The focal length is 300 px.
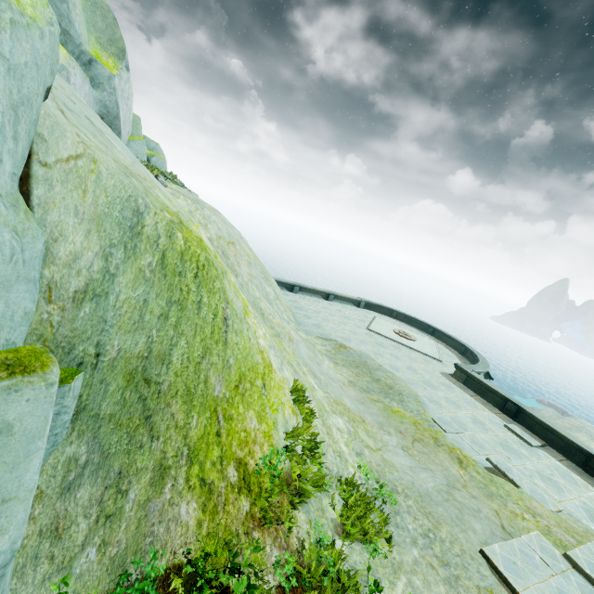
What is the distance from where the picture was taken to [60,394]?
302cm

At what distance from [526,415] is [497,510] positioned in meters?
9.62

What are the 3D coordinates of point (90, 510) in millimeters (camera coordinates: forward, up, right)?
(3305, -2370, -2298)

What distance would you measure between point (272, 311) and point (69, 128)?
7408 millimetres

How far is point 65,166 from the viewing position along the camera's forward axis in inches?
131

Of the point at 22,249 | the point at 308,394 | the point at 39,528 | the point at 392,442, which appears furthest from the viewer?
the point at 392,442

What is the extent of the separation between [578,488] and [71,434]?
16.6m

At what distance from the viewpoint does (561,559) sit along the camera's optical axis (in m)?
6.91

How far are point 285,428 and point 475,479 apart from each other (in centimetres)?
702

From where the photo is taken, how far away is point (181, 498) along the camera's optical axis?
12.5 feet

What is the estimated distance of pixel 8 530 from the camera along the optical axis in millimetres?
2029

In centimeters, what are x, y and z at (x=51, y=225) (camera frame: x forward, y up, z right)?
(323, 77, -267)

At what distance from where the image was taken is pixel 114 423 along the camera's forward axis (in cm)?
355

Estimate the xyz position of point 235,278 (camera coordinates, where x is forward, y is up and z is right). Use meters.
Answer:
(7.71, 0.47, -1.60)

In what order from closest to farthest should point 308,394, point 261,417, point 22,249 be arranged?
point 22,249
point 261,417
point 308,394

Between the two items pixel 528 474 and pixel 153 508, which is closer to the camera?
pixel 153 508

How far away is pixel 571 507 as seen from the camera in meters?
10.1

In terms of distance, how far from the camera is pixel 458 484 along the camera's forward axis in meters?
8.40

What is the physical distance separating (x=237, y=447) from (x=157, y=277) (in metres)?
2.82

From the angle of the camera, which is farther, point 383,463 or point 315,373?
point 315,373

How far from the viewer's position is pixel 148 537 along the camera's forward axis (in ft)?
11.4

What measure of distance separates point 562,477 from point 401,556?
10755 millimetres

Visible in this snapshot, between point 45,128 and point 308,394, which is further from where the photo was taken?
point 308,394
